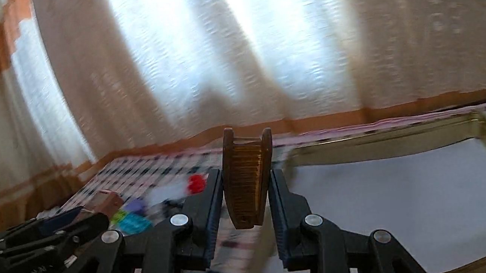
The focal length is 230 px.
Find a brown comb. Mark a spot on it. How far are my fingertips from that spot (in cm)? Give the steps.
Where the fingertips would meet: at (245, 180), depth ~ 12.9 cm
Brown comb: at (246, 156), depth ~ 10.3 cm
Ahead = object depth - fingertip depth = 10.3 - 12.9 = -2.6 cm
Right of the fingertips ~ 0.0 cm
Down from the fingertips ~ -1.8 cm
Distance = sqrt(ahead**2 + right**2 + down**2) = sqrt((-2.6)**2 + 0.0**2 + (-1.8)**2) = 3.2 cm
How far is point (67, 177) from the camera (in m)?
0.93
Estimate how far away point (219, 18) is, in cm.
36.1
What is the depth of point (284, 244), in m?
0.07
